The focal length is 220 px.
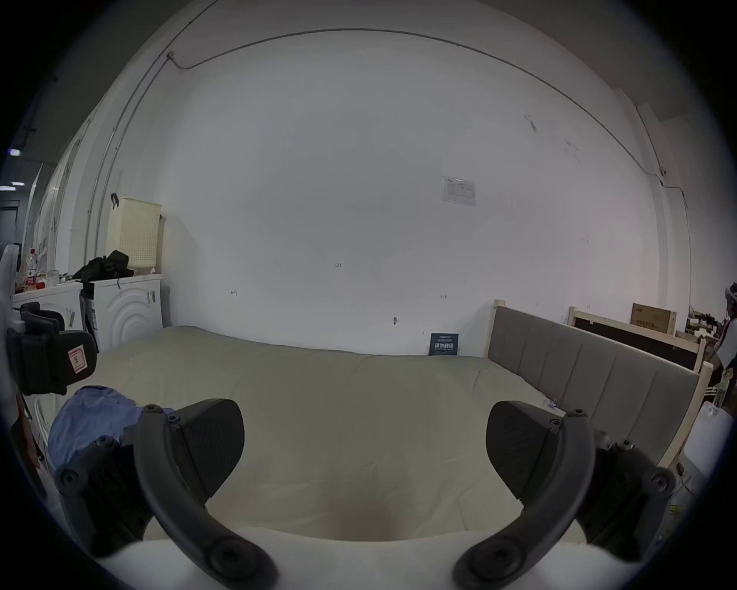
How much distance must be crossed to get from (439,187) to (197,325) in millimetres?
1762

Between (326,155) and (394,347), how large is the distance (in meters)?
1.173

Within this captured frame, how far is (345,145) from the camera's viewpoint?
3.525 feet

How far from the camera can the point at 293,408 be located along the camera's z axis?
0.591m

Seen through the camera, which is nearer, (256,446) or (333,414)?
(256,446)

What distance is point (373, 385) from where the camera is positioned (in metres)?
0.799

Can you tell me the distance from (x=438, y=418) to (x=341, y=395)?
0.333 m

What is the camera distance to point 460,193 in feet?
3.708

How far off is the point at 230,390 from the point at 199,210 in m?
1.201

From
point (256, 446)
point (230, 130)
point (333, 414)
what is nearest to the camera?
point (256, 446)

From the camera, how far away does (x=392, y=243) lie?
1.154 m

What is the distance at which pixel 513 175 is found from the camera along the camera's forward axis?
43.75 inches

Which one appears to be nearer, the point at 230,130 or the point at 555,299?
the point at 230,130

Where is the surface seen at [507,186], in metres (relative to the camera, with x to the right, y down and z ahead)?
(0.903, -0.707, 1.123)

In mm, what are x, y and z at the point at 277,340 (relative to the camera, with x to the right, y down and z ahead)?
(-530, 261, 1184)

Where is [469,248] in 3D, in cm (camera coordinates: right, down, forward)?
(58.6, -27.4, 116.6)

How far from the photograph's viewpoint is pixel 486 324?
3.983 feet

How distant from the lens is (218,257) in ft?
3.709

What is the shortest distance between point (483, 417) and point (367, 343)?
29.33 inches

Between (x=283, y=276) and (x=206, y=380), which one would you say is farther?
(x=283, y=276)

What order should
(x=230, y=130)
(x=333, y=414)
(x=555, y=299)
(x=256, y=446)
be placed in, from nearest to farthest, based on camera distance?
(x=256, y=446)
(x=333, y=414)
(x=230, y=130)
(x=555, y=299)

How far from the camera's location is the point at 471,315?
3.960ft

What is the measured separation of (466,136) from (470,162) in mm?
206
